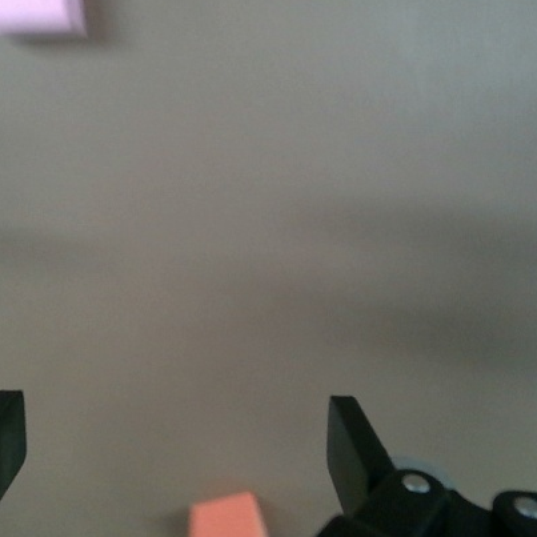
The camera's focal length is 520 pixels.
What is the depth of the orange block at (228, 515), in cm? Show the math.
Physical size ≈ 7.0 cm
Edge pixels: (189, 515), (263, 515)
Apparent size = 263 - 189 = 74 px
Depth = focal length * physical size / apparent size = 520 * 7.0 / 74 = 49.2 cm
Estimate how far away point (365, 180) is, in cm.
41.5
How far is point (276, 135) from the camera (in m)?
0.405
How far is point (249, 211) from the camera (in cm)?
42.0
